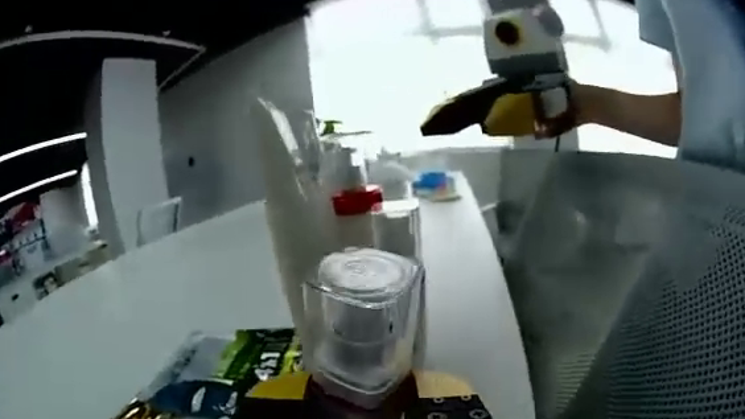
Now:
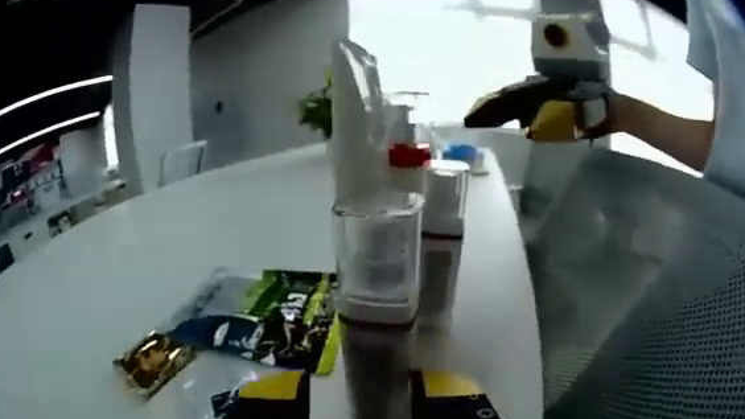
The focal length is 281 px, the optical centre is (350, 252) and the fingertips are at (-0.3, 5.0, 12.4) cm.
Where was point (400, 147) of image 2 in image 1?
[348, 193]
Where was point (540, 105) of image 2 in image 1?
[495, 99]
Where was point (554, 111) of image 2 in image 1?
[509, 103]
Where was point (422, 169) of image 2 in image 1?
[370, 214]
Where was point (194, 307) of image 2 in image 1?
[172, 373]
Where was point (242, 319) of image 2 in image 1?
[217, 383]
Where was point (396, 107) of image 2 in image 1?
[338, 152]
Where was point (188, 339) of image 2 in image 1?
[168, 405]
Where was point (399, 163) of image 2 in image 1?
[345, 211]
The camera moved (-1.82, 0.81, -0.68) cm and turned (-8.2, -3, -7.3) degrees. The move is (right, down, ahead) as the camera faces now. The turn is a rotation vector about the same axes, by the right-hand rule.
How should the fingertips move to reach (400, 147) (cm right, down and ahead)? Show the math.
In image 1: (348, 193)
Lens distortion: too large to triangulate
Depth by eye ≈ 16.1 cm
Right of the camera ≈ 3.1 cm
Down from the camera ≈ -6.4 cm
From the fingertips = (right, down, depth) − fingertips = (3.1, -6.4, 16.1) − (-0.3, 5.0, 12.4) = (3.4, -11.4, 3.7) cm
Between the fingers? no
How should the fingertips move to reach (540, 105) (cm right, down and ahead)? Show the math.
In image 1: (495, 99)
Lens distortion: too large to triangulate
Depth by eye ≈ 18.2 cm
Right of the camera ≈ 17.1 cm
Down from the camera ≈ -13.2 cm
From the fingertips = (right, down, depth) − fingertips = (17.1, -13.2, 18.2) − (-0.3, 5.0, 12.4) = (17.4, -18.2, 5.8) cm
Between the fingers? no
